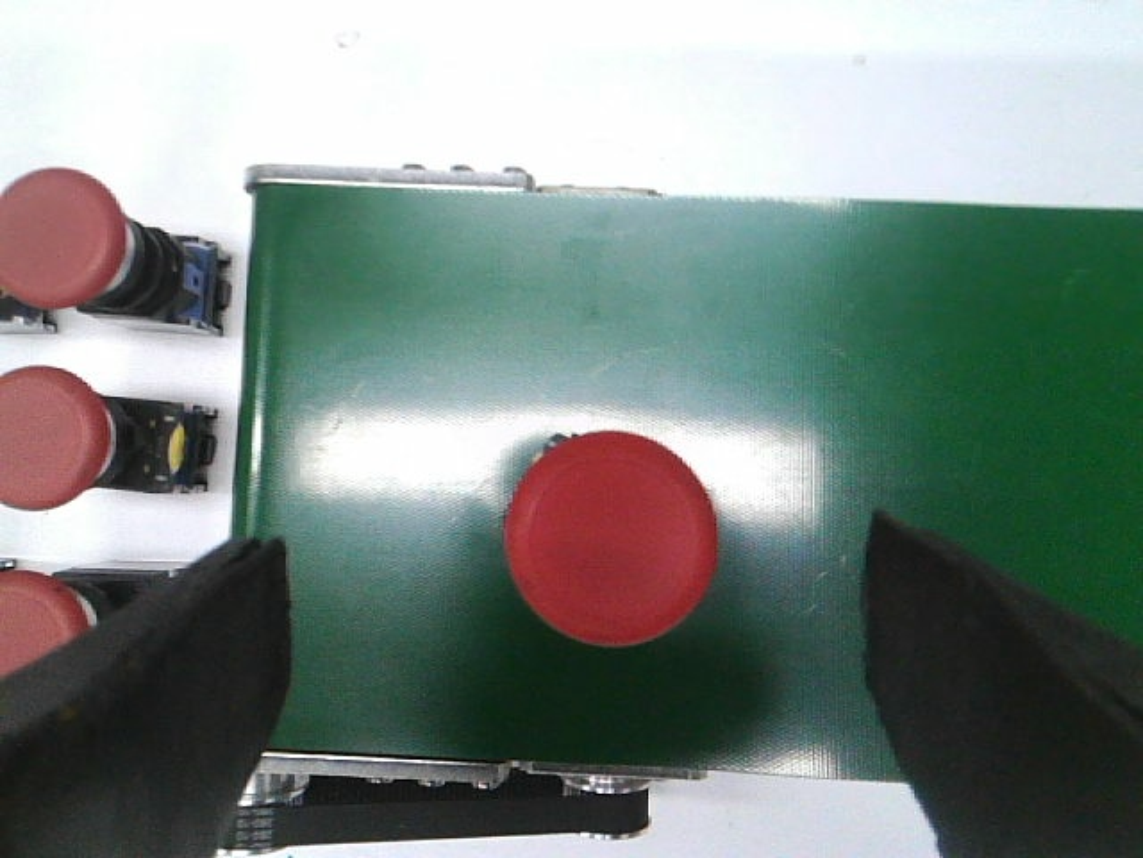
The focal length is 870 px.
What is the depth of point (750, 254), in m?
0.232
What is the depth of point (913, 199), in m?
0.302
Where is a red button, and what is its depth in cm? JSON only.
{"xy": [609, 528], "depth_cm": 15.9}
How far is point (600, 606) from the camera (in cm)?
15.8
